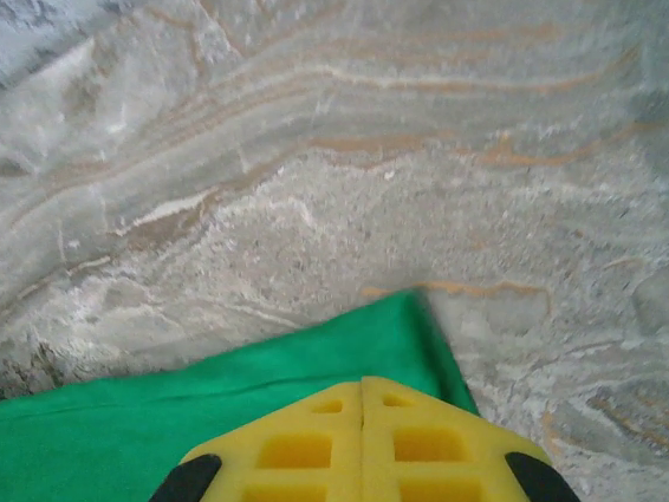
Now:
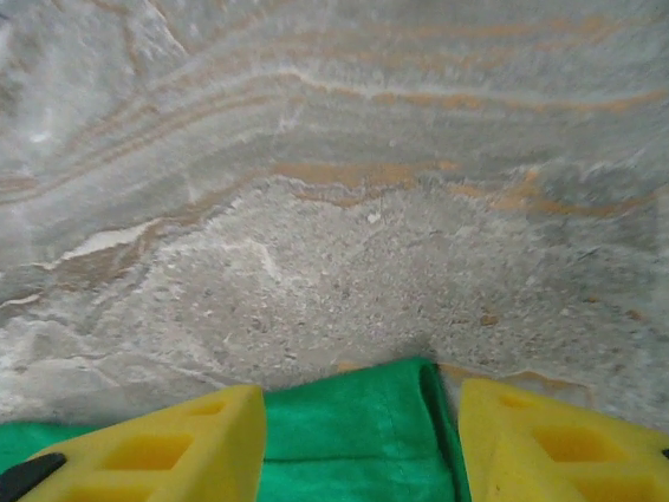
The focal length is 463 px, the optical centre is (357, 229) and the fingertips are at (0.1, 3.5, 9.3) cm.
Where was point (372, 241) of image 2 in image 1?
[388, 193]
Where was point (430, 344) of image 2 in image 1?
[432, 268]
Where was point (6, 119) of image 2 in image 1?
[86, 115]
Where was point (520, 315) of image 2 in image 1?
[498, 241]
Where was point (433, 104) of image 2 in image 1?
[433, 90]
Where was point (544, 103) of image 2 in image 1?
[512, 86]
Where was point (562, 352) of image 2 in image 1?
[528, 265]
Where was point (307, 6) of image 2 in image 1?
[338, 20]
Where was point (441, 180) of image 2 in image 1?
[439, 144]
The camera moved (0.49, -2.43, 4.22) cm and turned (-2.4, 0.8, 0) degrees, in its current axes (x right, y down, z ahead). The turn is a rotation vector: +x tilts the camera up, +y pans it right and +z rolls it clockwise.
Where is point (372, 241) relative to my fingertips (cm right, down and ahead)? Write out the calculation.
In image 1: (388, 193)
Lens distortion: small
Corrected for the turn = (388, 193) rotated by (2.4, -0.8, 0) degrees = (382, 173)
Parallax in y = 173 - 241 = -68 px
Pixels from centre = 173 - 229 = -56 px
Depth = (focal length × move down - pixels from centre × move ahead) / parallax = (463 × (-2.43) - (-56) × 4.22) / (-68) = (-1125.09 - (-236.32)) / (-68) = -888.77 / (-68) = 13.1 cm
Right of the camera = (x - centre x) × depth / focal length = (372 - 357) × 13.1 / 463 = 0.4 cm
Down from the camera = (y - centre y) × depth / focal length = (241 - 229) × 13.1 / 463 = 0.3 cm
Offset = (right, down, depth) - fingertips = (0.4, 0.3, 13.1) - (0.1, 3.5, 9.3) = (0.3, -3.2, 3.8) cm
If I closed now, would that point be between the fingertips? no
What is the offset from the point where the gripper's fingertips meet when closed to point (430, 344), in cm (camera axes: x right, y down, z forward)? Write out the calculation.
In image 1: (432, 268)
Lens distortion: small
Corrected for the turn = (432, 268) rotated by (2.4, -0.8, 0) degrees = (425, 248)
Parallax in y = 248 - 344 = -96 px
Pixels from centre = 248 - 229 = 19 px
Depth = (focal length × move down - pixels from centre × move ahead) / parallax = (463 × (-2.43) - 19 × 4.22) / (-96) = (-1125.09 - 80.18) / (-96) = -1205.27 / (-96) = 12.6 cm
Right of the camera = (x - centre x) × depth / focal length = (430 - 357) × 12.6 / 463 = 2.0 cm
Down from the camera = (y - centre y) × depth / focal length = (344 - 229) × 12.6 / 463 = 3.1 cm
Offset = (right, down, depth) - fingertips = (2.0, 3.1, 12.6) - (0.1, 3.5, 9.3) = (1.9, -0.4, 3.3) cm
If I closed now, would that point be between the fingertips? no
